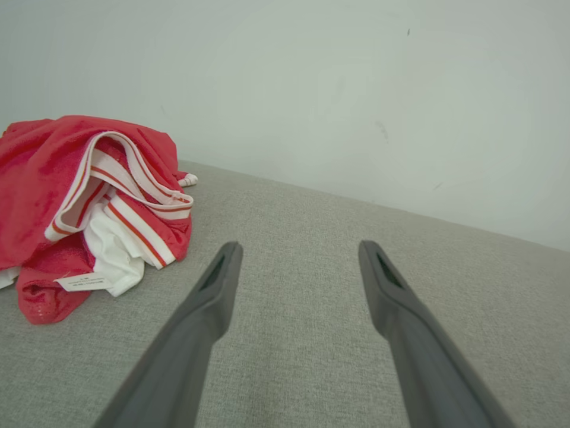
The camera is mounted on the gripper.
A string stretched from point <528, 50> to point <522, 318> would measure 48.2 centimeters.
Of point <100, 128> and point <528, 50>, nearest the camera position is point <100, 128>.
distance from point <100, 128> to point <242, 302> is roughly 17.5 centimeters
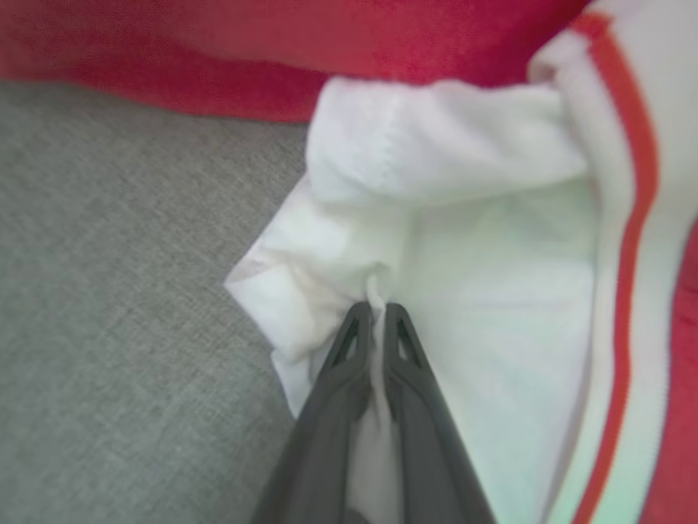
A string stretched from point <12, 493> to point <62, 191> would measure 6.5 centimeters.
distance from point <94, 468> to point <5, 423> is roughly 2.3 centimeters
